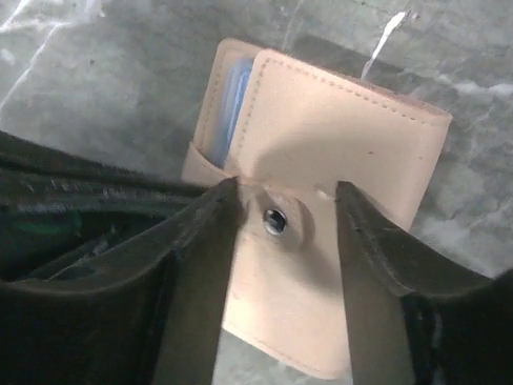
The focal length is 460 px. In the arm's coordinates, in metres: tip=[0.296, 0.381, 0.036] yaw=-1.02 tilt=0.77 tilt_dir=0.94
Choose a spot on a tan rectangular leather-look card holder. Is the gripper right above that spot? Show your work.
Tan rectangular leather-look card holder: at (329, 129)
Where the gripper would land: (289, 186)
Gap right in the picture ≈ 0.013 m
Gap up in the picture ≈ 0.020 m
Picture right, in the arm's axes = (cos(yaw), sin(yaw)) = (cos(-1.02), sin(-1.02)) = (0.523, -0.852)
Picture up, in the arm's axes = (-sin(yaw), cos(yaw)) = (0.852, 0.523)
Move = gap right × picture right + gap up × picture up = 0.013 × (0.523, -0.852) + 0.020 × (0.852, 0.523) = (0.024, -0.001) m
Goal = tip + move = (0.296, 0.381) + (0.024, -0.001) = (0.320, 0.380) m
Distance to move = √(0.024² + (-0.001)²) = 0.024 m
Lined up (within 0.02 m)? 0.024 ≥ 0.02, so no
